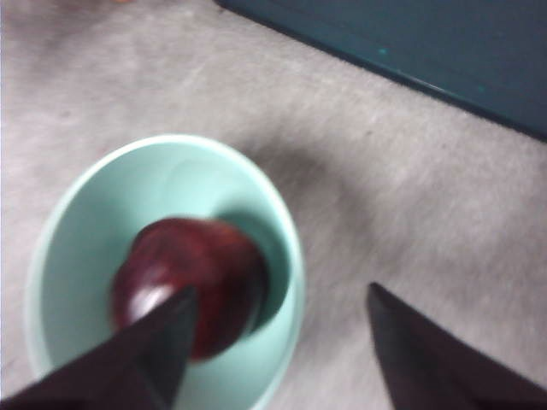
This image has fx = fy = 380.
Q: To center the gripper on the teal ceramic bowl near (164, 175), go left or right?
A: Left!
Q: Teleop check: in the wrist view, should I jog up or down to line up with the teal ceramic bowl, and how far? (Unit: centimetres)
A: That's 1.9 cm up, gripper frame.
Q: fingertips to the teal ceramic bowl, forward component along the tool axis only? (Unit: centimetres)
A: About 7.1 cm.
